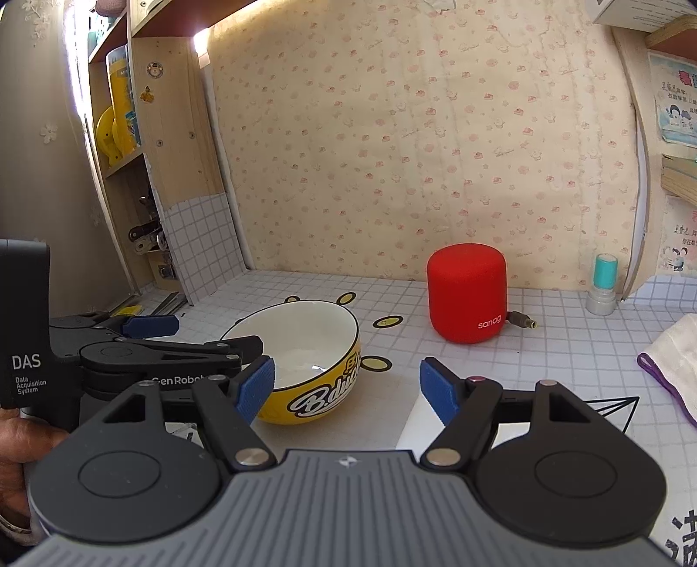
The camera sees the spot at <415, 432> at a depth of 198 millimeters.
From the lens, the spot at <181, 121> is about 420 millimeters away.
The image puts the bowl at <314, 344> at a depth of 282 millimeters.
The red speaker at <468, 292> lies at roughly 269 millimeters from the camera.
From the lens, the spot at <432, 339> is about 318 millimeters away.
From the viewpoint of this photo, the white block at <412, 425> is 203 millimeters away.
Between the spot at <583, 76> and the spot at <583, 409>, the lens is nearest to the spot at <583, 409>.
